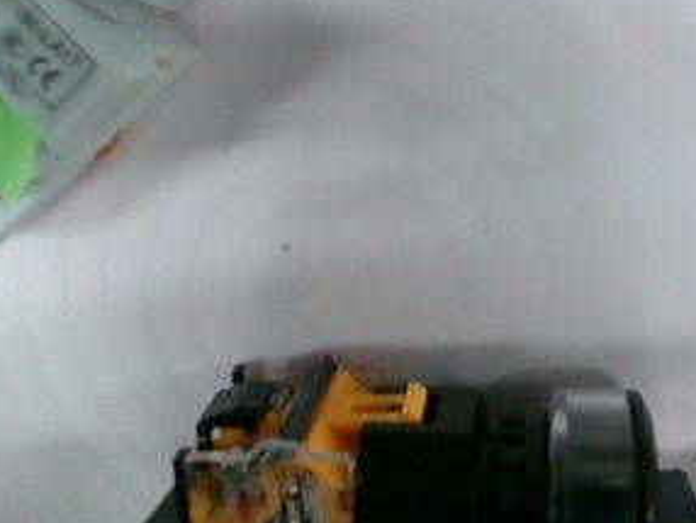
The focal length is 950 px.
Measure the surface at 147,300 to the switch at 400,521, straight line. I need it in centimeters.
roughly 5.4 cm
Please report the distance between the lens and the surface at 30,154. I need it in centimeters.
12.5 cm.
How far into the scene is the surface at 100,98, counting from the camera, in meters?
0.124 m, roughly.
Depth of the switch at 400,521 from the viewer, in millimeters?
About 137 mm from the camera.
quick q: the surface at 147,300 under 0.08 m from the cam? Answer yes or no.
no
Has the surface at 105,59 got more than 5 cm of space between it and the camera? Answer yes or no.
yes
